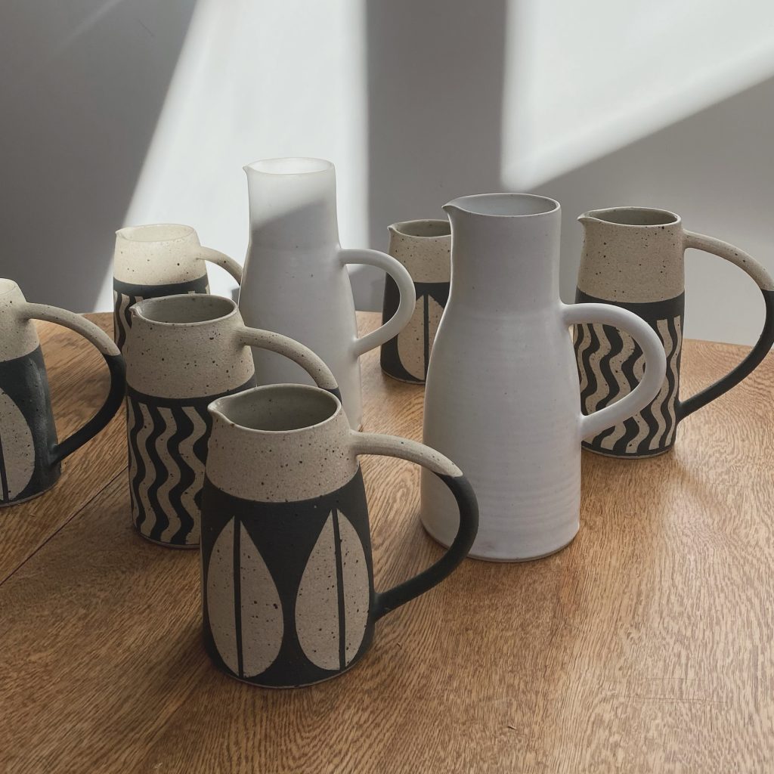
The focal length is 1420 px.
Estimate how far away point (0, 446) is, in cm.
103.8
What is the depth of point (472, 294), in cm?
95.4
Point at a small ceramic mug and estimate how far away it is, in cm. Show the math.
Pixel: (301, 536)
Endpoints: (289, 686), (311, 387)
Apparent span = √((311 − 289)² + (686 − 387)²) = 300 px
Physical span ≈ 17.7 cm
Distance = focal length × physical span / apparent span = 1420 × 17.7 / 300 = 83.8 cm
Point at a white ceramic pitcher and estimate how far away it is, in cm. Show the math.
Pixel: (517, 379)
Endpoints: (514, 193), (517, 558)
Apparent span = √((517 − 514)² + (558 − 193)²) = 365 px
Physical span ≈ 24.6 cm
Distance = focal length × physical span / apparent span = 1420 × 24.6 / 365 = 95.7 cm
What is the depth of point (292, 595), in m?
0.832
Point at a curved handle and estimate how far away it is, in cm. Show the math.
Pixel: (459, 495)
Endpoints: (414, 441), (434, 585)
Apparent span = √((434 − 414)² + (585 − 441)²) = 145 px
Physical span ≈ 8.7 cm
Distance = focal length × physical span / apparent span = 1420 × 8.7 / 145 = 85.2 cm
